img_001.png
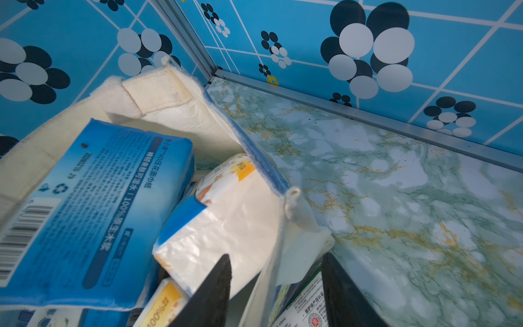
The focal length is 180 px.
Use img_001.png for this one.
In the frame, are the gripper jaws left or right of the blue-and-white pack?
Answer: right
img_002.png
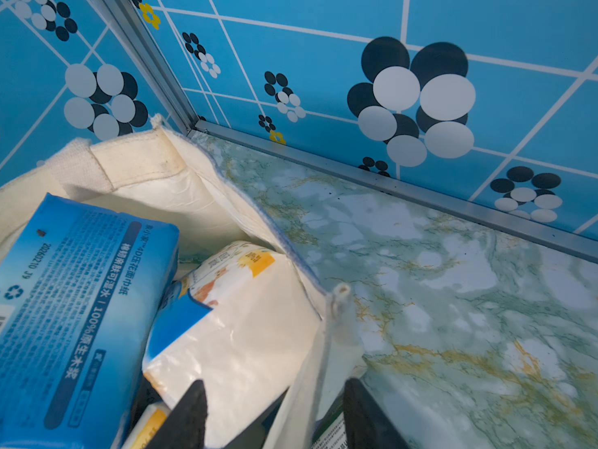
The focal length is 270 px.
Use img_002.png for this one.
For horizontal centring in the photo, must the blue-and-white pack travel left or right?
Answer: right
